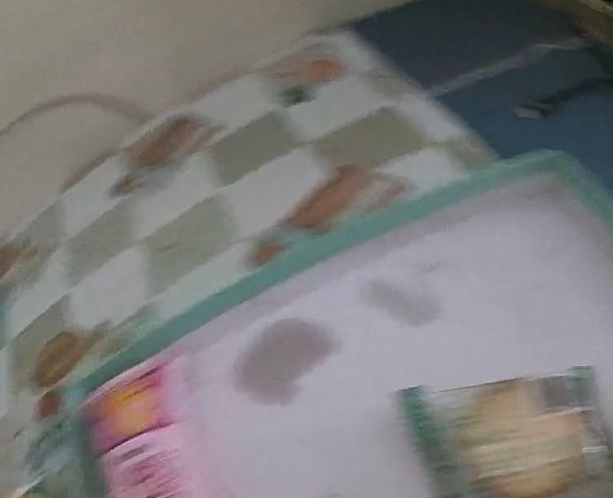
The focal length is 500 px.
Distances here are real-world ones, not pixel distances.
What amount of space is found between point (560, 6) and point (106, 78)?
423mm

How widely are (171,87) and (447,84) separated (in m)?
0.250

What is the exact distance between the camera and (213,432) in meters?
0.229

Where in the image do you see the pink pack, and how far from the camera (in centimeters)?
(153,462), 19.2 centimeters

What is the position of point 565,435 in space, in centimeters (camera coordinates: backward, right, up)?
(-15.6, 9.5, -6.7)

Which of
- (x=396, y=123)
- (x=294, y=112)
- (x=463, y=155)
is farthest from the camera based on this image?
(x=294, y=112)

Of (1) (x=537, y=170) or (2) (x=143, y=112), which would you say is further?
(2) (x=143, y=112)

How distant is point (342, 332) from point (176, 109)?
0.956 feet

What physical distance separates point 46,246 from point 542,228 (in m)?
0.376

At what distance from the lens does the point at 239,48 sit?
45.1 cm

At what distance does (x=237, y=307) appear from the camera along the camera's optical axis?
25.3cm

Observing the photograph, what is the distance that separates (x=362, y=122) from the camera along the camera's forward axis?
0.345 metres

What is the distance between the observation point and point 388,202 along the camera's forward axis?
0.287 metres

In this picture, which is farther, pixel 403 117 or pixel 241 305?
pixel 403 117

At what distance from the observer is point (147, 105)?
44.9 centimetres

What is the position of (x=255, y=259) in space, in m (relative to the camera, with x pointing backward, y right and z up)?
(-0.291, -0.030, -0.005)

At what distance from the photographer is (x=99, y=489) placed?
202 mm

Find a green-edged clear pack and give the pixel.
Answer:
[507,452]

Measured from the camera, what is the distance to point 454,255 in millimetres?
249
